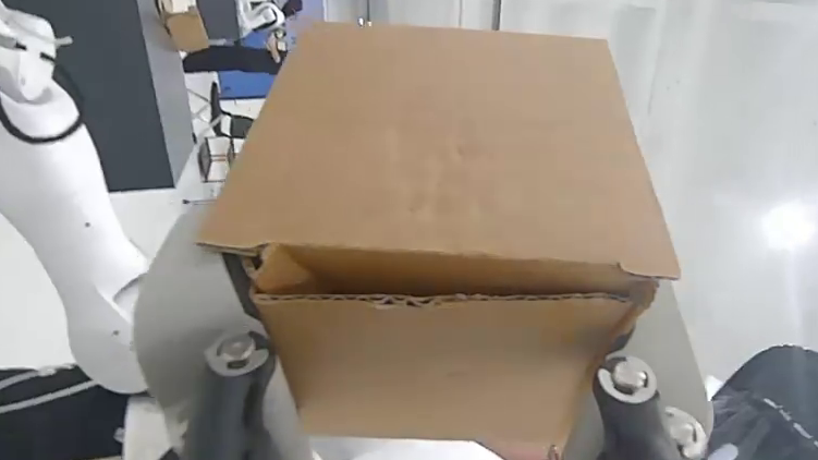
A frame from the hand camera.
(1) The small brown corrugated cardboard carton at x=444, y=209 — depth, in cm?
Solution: 10 cm
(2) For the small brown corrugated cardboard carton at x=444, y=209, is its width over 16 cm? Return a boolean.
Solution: false
